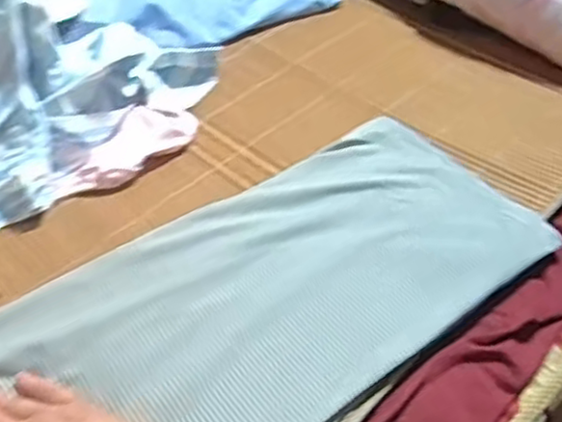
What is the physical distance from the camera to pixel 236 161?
75.4 centimetres

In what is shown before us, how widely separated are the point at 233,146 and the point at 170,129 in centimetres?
7.0

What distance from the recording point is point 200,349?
570mm

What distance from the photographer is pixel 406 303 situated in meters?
0.58

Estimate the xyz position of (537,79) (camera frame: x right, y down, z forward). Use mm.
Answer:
(297, -153, 807)

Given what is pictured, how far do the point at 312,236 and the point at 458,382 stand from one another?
0.19 m

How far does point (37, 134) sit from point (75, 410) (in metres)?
0.29

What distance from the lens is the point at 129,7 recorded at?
91.2cm

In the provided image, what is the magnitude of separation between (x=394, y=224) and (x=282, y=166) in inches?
5.70

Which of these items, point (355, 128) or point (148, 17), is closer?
point (355, 128)

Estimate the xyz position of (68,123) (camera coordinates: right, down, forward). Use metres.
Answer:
(-0.203, -0.084, 0.719)

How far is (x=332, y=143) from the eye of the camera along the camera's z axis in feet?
2.44

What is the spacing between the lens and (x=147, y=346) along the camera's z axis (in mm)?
580

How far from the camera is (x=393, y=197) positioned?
2.246 ft

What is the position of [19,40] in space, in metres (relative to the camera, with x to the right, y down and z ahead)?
(-0.237, -0.156, 0.686)

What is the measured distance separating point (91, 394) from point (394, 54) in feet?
1.68

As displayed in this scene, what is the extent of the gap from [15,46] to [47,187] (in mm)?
136

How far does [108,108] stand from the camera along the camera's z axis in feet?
2.59

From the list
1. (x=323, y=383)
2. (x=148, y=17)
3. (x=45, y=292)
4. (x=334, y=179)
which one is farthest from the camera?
(x=148, y=17)

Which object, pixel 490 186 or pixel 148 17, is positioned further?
pixel 148 17

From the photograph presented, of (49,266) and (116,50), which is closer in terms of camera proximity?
(49,266)

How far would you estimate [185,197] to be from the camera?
0.72m

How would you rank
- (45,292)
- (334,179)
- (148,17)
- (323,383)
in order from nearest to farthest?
(323,383) → (45,292) → (334,179) → (148,17)
